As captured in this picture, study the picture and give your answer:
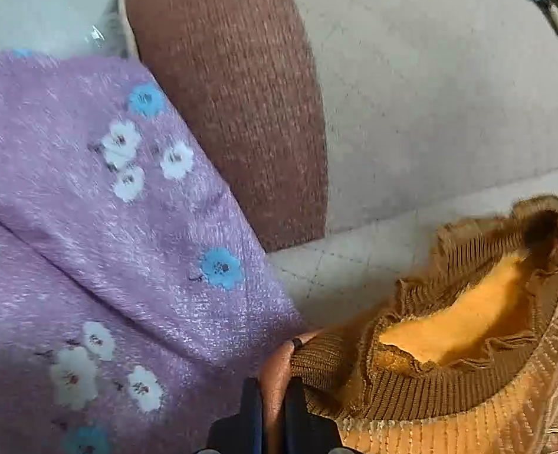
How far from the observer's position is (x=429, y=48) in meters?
0.29

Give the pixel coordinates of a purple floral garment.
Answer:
(2, 273)

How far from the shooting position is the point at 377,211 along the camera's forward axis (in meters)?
0.26

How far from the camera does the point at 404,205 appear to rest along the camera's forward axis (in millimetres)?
272

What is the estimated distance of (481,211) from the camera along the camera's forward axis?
28.0 centimetres

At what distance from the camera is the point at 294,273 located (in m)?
0.23

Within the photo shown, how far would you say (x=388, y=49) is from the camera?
27.8 cm

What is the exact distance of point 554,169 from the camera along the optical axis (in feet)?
1.17

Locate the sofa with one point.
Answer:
(445, 84)

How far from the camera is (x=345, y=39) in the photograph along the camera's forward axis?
0.26 meters
